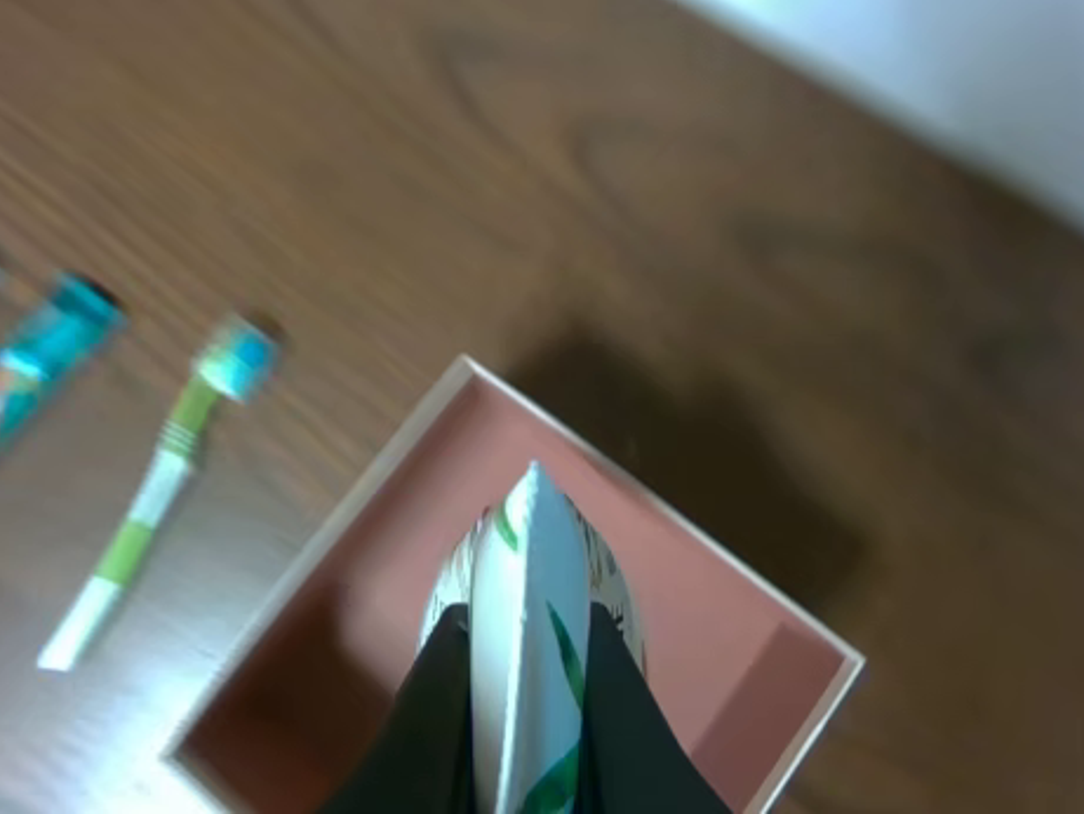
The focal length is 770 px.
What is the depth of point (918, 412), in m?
0.391
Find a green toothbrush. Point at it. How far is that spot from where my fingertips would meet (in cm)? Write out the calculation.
Where the fingertips would meet: at (518, 667), depth ≈ 9.5 cm
Green toothbrush: at (231, 368), depth ≈ 38.7 cm
Ahead = object depth - fingertip depth = 38.7 - 9.5 = 29.2 cm
Right of the fingertips ≈ -14.6 cm
Down from the fingertips ≈ -4.5 cm
Total distance = √(ahead² + right² + down²) = √(29.2² + (-14.6)² + (-4.5)²) = 33.0 cm
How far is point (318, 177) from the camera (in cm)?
40.8
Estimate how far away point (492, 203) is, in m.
0.406
